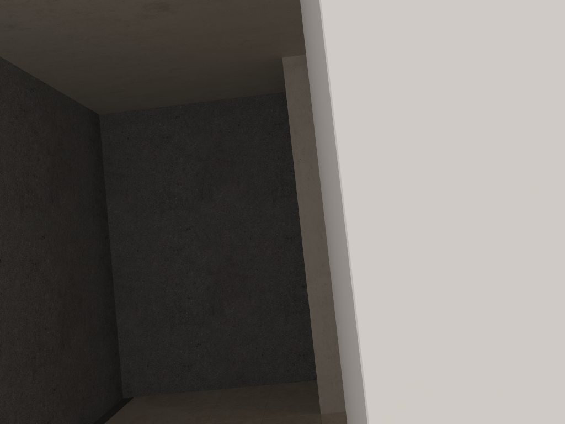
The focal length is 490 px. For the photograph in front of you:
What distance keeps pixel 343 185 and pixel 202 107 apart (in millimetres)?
4067

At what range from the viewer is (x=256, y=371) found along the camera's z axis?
417 centimetres

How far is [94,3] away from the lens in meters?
2.49

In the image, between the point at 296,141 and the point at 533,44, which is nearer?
the point at 533,44

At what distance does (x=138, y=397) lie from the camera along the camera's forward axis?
4189mm

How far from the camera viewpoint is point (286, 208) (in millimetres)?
4234

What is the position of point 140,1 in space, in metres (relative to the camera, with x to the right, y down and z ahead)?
(-0.73, -1.08, 2.53)

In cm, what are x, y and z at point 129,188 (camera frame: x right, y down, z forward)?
(-135, -21, 433)

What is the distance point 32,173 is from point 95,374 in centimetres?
162

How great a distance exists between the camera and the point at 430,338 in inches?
16.8

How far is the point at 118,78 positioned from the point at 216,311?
204 centimetres

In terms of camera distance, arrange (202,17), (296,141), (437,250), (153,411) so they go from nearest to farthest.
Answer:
(437,250) < (202,17) < (296,141) < (153,411)

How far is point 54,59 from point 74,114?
33.1 inches

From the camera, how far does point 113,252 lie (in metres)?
4.30

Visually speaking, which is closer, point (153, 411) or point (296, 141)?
point (296, 141)

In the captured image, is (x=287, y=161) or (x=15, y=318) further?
(x=287, y=161)

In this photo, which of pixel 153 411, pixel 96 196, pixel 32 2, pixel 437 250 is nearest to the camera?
pixel 437 250

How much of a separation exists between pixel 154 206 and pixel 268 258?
1104mm

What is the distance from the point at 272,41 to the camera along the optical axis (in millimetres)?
3190

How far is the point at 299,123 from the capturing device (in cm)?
346

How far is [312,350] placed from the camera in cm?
415

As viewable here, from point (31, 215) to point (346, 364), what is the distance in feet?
9.74

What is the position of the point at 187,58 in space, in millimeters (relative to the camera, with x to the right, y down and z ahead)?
(-646, -1043, 3322)
